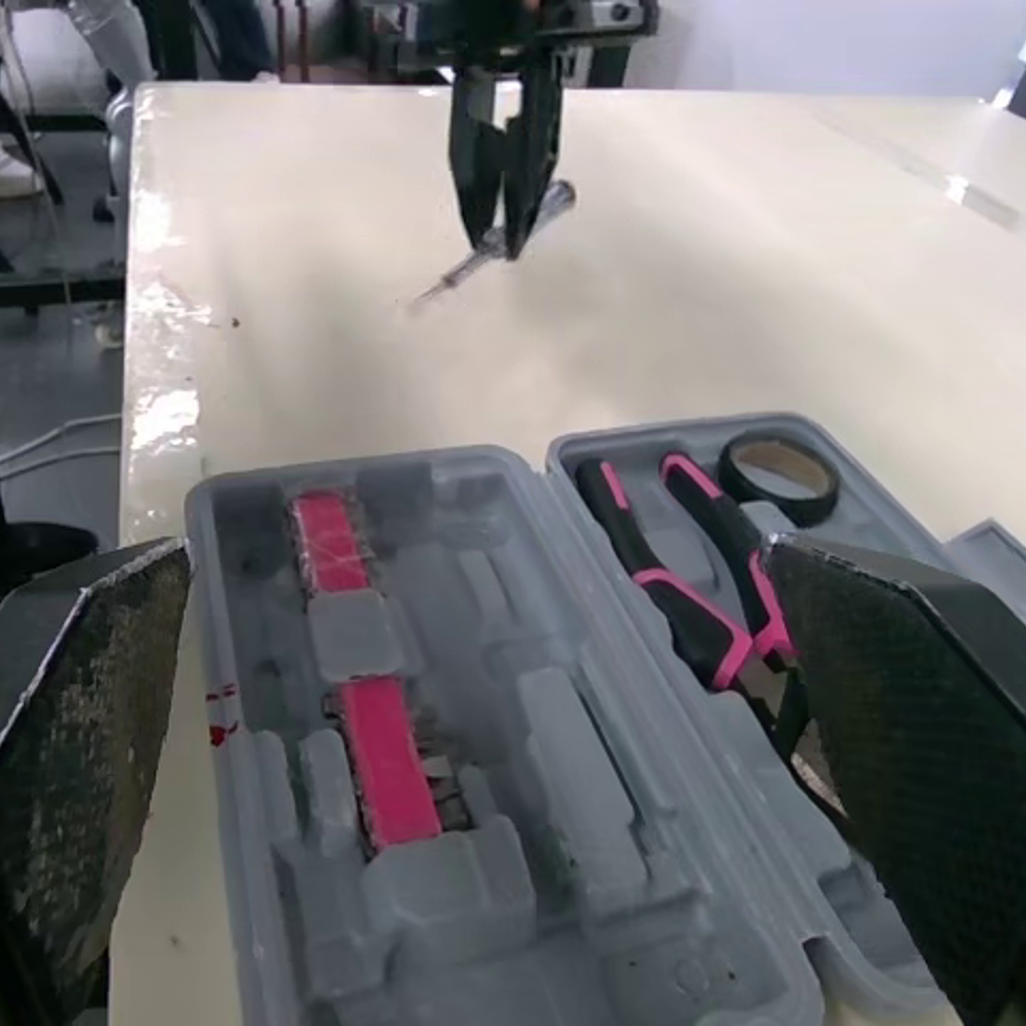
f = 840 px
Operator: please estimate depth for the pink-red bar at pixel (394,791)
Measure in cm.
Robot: 20.5 cm
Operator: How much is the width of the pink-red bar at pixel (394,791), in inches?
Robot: 0.6 in
